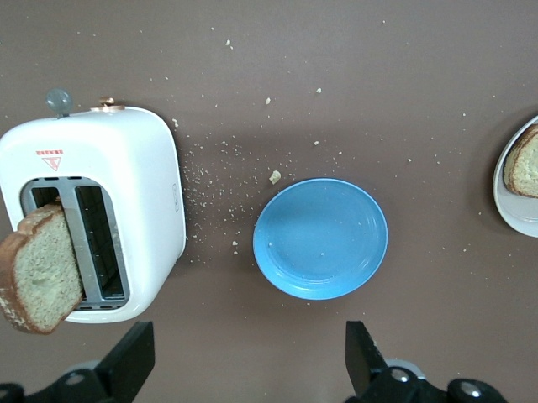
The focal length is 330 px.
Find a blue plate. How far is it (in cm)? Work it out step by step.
Position in the image: (322, 234)
Opposite edges: (254, 239), (387, 239)
Span in pixels = 387 - 254 = 133 px
Real span ≈ 19.6 cm
Distance from the camera = focal length × real span / span in pixels = 330 × 19.6 / 133 = 48.6 cm
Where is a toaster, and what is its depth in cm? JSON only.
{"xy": [105, 159], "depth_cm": 29.7}
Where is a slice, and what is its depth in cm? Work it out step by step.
Position in the image: (39, 276)
Opposite edges: (22, 220), (50, 332)
Span in pixels = √((50 - 22)² + (332 - 220)²) = 115 px
Real span ≈ 10.7 cm
Distance from the camera = focal length × real span / span in pixels = 330 × 10.7 / 115 = 30.7 cm
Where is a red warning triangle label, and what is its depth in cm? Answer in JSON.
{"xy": [53, 161], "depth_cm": 29.4}
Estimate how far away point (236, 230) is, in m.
0.495
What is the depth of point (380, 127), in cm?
44.4
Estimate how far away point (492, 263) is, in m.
0.519
